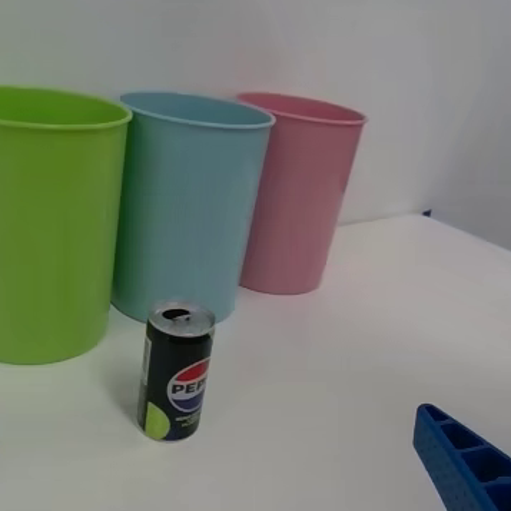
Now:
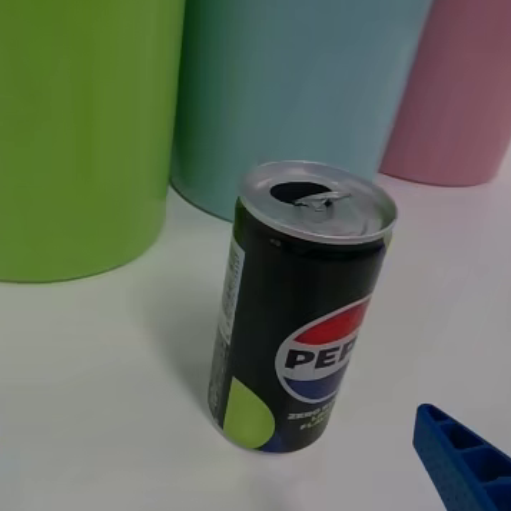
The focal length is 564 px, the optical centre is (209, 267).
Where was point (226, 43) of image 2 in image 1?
[142, 225]
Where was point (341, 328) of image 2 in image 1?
[195, 373]
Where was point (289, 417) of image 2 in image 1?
[176, 419]
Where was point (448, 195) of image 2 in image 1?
[284, 300]
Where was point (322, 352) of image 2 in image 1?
[188, 385]
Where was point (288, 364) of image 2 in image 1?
[173, 391]
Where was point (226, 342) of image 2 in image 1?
[145, 384]
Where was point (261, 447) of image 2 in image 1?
[164, 437]
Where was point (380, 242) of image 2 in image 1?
[208, 334]
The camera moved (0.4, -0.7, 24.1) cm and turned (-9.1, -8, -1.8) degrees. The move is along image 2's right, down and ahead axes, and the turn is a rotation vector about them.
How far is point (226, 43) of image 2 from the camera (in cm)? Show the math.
Match in image 1: (142, 225)
Lens distortion: small
Without the rotation = (142, 225) rotated by (9.1, 8, 1.8) degrees = (223, 133)
Shift in y = 133 - 43 = 90 px
Pixels from centre = 133 - 267 = -134 px
Depth = (focal length × move down - pixels from centre × move ahead) / shift = (564 × (-0.7) - (-134) × 24.1) / 90 = (-394.8 - (-3229.4)) / 90 = 2834.6 / 90 = 31.5 cm
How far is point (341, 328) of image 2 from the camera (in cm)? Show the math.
Match in image 1: (195, 373)
Lens distortion: small
Without the rotation = (195, 373) rotated by (9.1, 8, 1.8) degrees = (272, 283)
Shift in x = 272 - 341 = -69 px
Pixels from centre = 272 - 209 = 63 px
Depth = (focal length × move right - pixels from centre × move ahead) / shift = (564 × 0.4 - 63 × 24.1) / (-69) = (225.6 - 1518.3) / (-69) = -1292.7 / (-69) = 18.7 cm
